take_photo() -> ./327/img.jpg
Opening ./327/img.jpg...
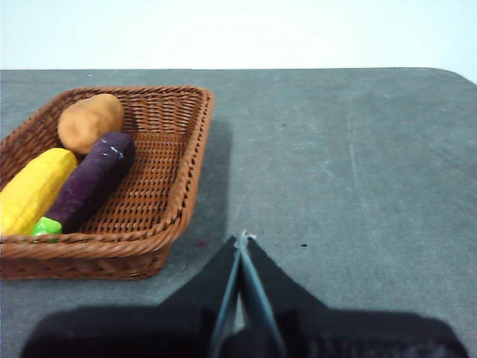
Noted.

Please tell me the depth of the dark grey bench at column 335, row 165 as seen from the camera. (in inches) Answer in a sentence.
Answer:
In camera coordinates, the dark grey bench at column 335, row 165 has a depth of 15.5 inches.
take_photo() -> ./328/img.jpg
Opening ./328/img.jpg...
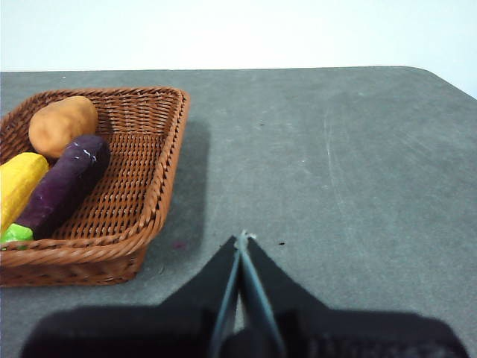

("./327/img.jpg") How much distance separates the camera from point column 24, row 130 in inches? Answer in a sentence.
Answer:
Measured from the camera, point column 24, row 130 is 13.0 inches away.
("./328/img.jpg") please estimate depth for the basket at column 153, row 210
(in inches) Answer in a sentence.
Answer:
From where the picture was taken, the basket at column 153, row 210 is about 9.4 inches away.
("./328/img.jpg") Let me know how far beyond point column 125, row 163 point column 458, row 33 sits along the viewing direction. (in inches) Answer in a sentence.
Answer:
Measured from the camera, point column 458, row 33 sits behind point column 125, row 163 by 11.6 inches.
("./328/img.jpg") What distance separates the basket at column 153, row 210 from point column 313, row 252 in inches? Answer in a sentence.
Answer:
The straight-line distance between the basket at column 153, row 210 and point column 313, row 252 is 5.4 inches.
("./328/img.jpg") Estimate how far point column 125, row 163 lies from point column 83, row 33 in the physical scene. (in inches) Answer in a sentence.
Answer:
The direct distance between point column 83, row 33 and point column 125, row 163 works out to 16.2 inches.
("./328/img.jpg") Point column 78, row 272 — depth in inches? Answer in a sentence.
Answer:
The range from the camera to point column 78, row 272 is 9.4 inches.
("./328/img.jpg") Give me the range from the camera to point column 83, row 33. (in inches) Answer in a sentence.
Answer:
By my estimate, point column 83, row 33 is 25.4 inches from the camera.
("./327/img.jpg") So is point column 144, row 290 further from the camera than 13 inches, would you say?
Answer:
no
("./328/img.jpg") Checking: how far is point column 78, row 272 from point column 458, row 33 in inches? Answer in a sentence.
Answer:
As the crow flies, point column 78, row 272 to point column 458, row 33 is 30.8 inches.
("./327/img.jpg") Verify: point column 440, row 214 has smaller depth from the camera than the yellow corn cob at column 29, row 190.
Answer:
no
